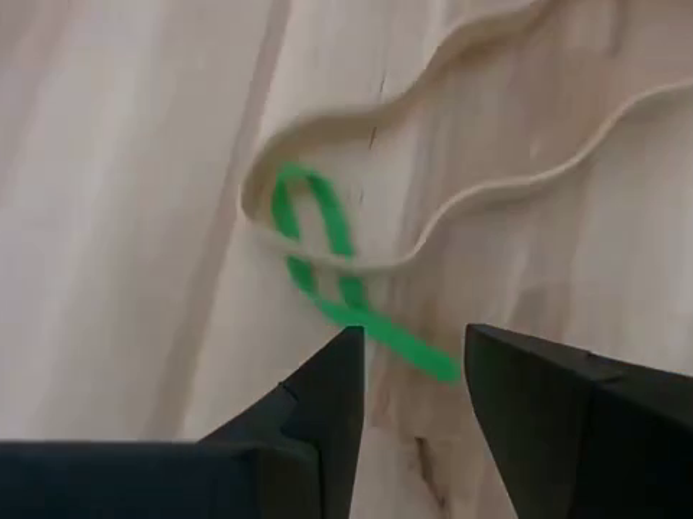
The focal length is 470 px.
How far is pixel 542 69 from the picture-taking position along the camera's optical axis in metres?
0.14

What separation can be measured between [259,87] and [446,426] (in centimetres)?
11.7

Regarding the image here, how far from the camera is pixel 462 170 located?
139mm

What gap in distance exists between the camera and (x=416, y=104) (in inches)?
5.64

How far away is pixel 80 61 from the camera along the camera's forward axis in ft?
0.50

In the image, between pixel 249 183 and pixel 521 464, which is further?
pixel 249 183

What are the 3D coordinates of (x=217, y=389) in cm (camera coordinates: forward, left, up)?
(13.8, 3.7, -3.8)

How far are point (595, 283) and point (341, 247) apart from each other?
7.5cm

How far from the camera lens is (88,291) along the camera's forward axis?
144mm

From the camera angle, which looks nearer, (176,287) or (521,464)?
(521,464)

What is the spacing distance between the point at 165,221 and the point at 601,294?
13.2 cm

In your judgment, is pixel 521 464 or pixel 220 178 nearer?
pixel 521 464

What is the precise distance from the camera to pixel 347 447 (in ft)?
0.24

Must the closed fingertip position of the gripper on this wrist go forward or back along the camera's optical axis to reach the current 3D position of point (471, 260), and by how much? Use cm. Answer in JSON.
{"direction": "forward", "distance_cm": 2.8}

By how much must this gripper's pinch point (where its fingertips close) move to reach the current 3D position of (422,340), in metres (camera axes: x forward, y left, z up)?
(0.026, -0.006, -0.005)

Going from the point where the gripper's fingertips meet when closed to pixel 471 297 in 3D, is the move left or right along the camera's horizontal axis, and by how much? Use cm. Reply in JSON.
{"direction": "right", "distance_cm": 2.0}

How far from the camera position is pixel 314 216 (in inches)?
5.43

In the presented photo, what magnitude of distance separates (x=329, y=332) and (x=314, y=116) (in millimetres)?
66

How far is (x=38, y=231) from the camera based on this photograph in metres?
0.15

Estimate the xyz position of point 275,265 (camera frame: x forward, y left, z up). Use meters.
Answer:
(0.140, 0.021, -0.002)

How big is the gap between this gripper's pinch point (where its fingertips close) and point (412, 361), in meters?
0.03

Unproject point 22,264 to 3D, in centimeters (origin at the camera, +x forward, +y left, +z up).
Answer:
(14.7, 9.9, -0.2)

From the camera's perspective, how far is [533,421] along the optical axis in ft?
0.23

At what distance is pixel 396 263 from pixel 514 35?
82 mm

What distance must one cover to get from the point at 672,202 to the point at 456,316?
0.07 metres
